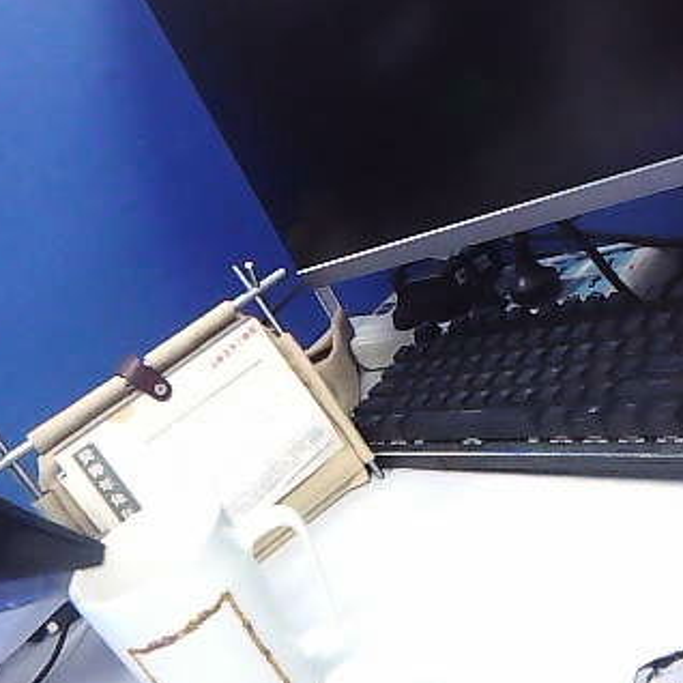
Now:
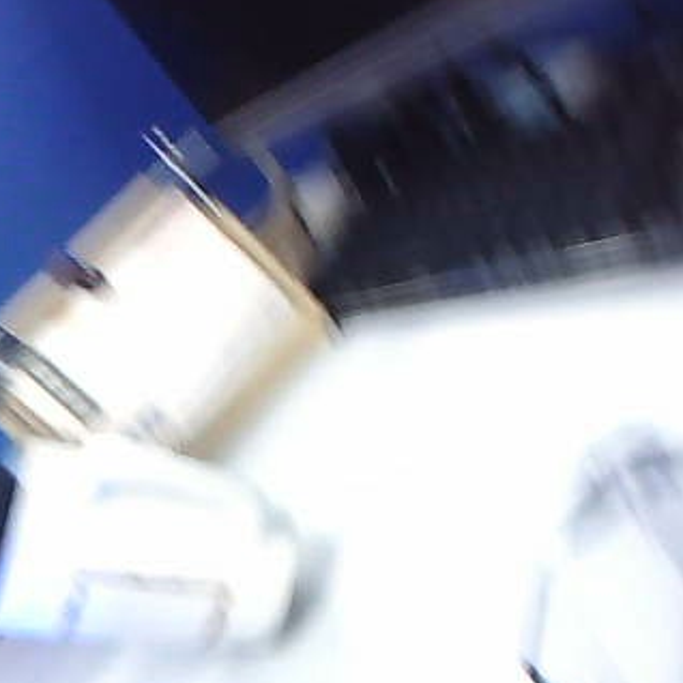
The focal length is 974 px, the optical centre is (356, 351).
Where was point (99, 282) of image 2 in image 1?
[168, 395]
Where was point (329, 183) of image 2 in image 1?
[388, 333]
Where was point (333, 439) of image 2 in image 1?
[365, 584]
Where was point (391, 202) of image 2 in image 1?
[451, 364]
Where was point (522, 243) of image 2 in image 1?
[579, 431]
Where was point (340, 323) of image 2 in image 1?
[383, 469]
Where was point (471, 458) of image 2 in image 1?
[504, 631]
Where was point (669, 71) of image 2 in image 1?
out of view
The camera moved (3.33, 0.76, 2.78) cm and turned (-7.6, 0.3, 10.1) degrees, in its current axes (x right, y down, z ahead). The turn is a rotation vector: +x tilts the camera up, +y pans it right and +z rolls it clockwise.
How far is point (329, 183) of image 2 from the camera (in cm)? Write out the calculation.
Match in image 1: (388, 333)
Lens distortion: small
Corrected for the turn = (388, 333) rotated by (7.6, -0.3, -10.1) degrees = (368, 198)
Parallax in x = 368 - 329 = 39 px
Pixels from centre = 368 - 356 = 12 px
Depth = (focal length × move right - pixels from centre × move ahead) / parallax = (974 × 3.33 - 12 × 2.78) / 39 = (3243.42 - 33.36) / 39 = 3210.06 / 39 = 82.3 cm
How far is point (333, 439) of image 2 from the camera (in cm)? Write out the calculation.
Match in image 1: (365, 584)
Lens distortion: small
Corrected for the turn = (365, 584) rotated by (7.6, -0.3, -10.1) degrees = (388, 447)
Parallax in x = 388 - 333 = 55 px
Pixels from centre = 388 - 356 = 32 px
Depth = (focal length × move right - pixels from centre × move ahead) / parallax = (974 × 3.33 - 32 × 2.78) / 55 = (3243.42 - 88.96) / 55 = 3154.46 / 55 = 57.4 cm
